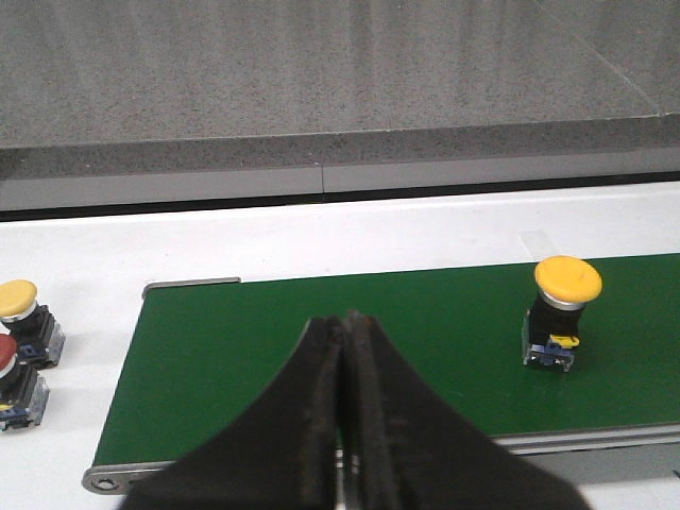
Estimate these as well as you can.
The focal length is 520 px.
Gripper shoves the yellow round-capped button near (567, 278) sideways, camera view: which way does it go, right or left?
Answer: right
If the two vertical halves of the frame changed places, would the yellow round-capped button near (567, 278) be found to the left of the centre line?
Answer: yes
